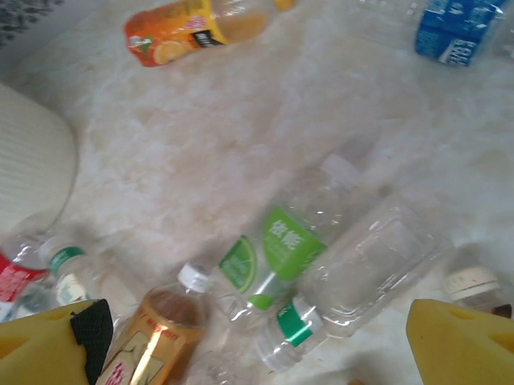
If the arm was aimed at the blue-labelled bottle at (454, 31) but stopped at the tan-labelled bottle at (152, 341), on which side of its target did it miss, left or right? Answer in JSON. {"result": "left"}
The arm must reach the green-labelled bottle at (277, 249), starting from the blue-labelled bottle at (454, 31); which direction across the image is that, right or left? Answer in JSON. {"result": "left"}
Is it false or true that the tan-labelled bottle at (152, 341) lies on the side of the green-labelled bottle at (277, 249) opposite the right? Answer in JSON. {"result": "true"}
